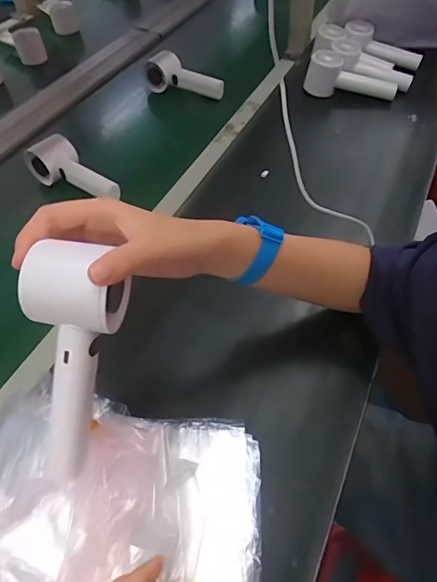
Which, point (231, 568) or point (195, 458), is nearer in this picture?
point (231, 568)

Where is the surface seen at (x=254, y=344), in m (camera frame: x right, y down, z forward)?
(0.042, 0.062, 0.490)

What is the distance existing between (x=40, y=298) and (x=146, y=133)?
69.7 cm

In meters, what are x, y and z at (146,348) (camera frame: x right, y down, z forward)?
(-0.081, 0.065, 0.482)

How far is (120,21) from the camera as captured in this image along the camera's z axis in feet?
3.903

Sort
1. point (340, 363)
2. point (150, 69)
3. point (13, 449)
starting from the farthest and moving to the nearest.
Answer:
point (150, 69) > point (340, 363) > point (13, 449)

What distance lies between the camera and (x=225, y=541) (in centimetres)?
35.4

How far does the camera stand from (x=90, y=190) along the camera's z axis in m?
0.599

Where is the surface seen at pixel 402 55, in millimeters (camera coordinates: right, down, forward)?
(351, -451, 809)

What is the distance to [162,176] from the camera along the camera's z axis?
3.230ft

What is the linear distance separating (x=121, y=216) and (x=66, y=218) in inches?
1.44

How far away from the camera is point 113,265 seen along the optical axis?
25.1cm

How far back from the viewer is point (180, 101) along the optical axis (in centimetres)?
78.2

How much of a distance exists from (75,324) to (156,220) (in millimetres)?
93

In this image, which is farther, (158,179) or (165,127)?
(158,179)

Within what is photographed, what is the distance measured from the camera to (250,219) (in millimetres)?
371

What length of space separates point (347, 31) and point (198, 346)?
27.23 inches

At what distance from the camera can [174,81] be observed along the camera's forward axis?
0.767 meters

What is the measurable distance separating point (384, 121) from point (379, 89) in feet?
0.237

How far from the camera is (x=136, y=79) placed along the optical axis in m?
0.779

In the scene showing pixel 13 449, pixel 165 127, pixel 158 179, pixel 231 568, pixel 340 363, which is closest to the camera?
pixel 231 568

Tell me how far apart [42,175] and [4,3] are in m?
0.784
